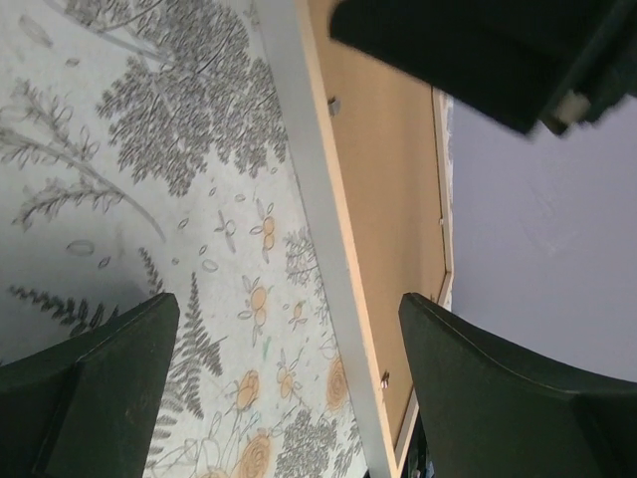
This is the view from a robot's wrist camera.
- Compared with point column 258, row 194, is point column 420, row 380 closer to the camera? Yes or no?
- yes
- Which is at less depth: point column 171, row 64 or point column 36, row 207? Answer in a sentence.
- Weighing point column 171, row 64 against point column 36, row 207 for camera distance, the nearer is point column 36, row 207.
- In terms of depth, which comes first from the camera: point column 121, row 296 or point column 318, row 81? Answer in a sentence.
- Out of point column 121, row 296 and point column 318, row 81, closest to the camera is point column 121, row 296.
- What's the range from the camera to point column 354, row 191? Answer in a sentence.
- From where the picture was taken, point column 354, row 191 is about 11.8 inches away.
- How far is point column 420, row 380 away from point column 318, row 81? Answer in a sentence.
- The estimated distance from point column 318, row 81 to point column 420, row 380 is 6.0 inches.
